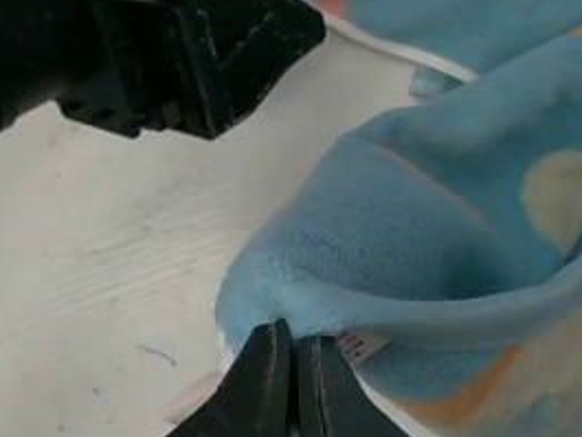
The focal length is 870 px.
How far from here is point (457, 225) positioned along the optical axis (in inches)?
8.09

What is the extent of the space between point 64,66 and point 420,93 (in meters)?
0.186

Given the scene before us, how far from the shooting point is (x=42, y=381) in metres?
0.484

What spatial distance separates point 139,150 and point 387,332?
329 mm

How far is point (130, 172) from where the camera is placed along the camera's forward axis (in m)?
0.467

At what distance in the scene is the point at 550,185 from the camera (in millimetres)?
272

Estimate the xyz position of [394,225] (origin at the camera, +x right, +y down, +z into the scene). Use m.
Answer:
(0.022, 0.001, 0.182)

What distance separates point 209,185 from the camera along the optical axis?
0.449 meters

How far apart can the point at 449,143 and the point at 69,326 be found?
0.958 feet

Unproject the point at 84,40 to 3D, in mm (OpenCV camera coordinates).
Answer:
(-66, -57, 281)

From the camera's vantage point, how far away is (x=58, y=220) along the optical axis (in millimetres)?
482

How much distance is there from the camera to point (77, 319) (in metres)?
0.476

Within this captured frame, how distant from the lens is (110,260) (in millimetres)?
469

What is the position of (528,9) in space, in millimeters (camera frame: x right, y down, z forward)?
(103, -91, 376)

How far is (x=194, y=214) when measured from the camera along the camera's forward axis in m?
0.452
